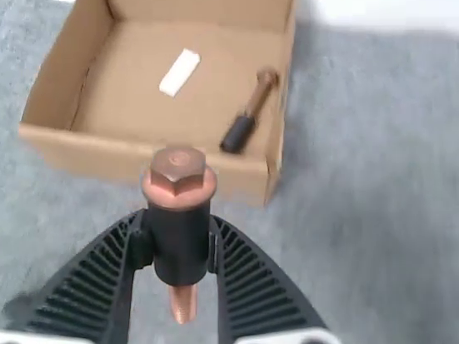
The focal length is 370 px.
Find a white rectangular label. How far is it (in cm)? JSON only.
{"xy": [187, 61], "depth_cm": 37.2}
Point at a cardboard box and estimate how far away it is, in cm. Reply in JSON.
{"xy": [97, 118], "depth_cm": 35.3}
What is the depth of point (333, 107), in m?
0.340
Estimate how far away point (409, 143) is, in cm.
31.8
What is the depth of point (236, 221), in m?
0.301
